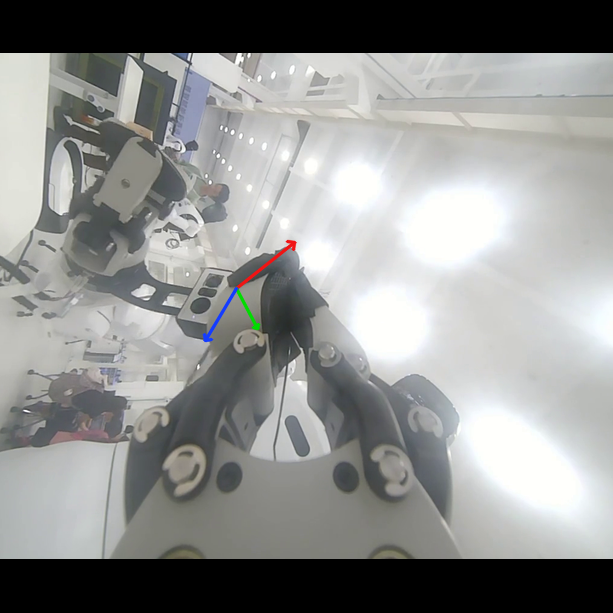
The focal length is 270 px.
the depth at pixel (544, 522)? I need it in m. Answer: 2.95 m
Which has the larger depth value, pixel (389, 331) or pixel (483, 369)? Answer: Pixel (389, 331)
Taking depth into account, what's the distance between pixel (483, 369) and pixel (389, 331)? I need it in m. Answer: 1.26 m
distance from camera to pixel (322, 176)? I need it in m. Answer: 5.50 m
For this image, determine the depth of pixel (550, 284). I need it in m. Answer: 3.12 m
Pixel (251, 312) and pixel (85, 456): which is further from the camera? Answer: Pixel (85, 456)
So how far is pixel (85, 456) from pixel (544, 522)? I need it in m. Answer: 4.14 m
